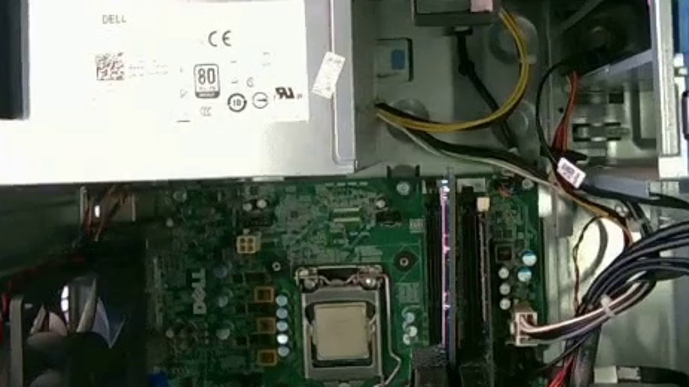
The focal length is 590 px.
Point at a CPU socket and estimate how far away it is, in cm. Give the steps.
Pixel: (344, 316)
Opposite edges: (341, 267), (341, 380)
Size in the image = 380 - 267 = 113 px
Real size ≈ 6.5 cm
Distance from the camera = focal length · real size / size in the image = 590 · 6.5 / 113 = 33.9 cm
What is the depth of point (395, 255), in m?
0.347
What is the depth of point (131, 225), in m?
0.316
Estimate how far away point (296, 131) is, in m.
0.206
